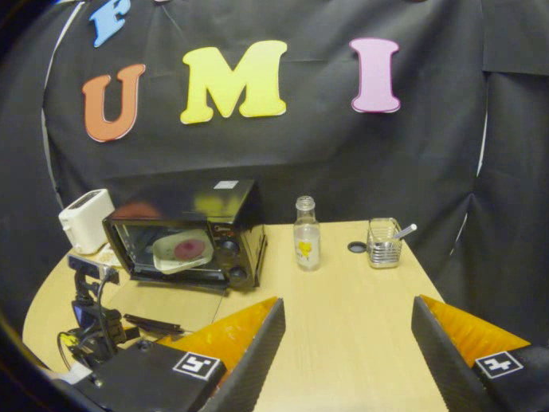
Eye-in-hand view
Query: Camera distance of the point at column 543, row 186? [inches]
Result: 16.8 in
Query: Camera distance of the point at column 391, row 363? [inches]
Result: 11.8 in
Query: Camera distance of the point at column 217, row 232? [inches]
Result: 17.8 in
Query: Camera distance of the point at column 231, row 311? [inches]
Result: 18.4 in
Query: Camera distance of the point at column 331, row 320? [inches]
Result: 16.5 in
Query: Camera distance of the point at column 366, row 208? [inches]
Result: 34.2 in
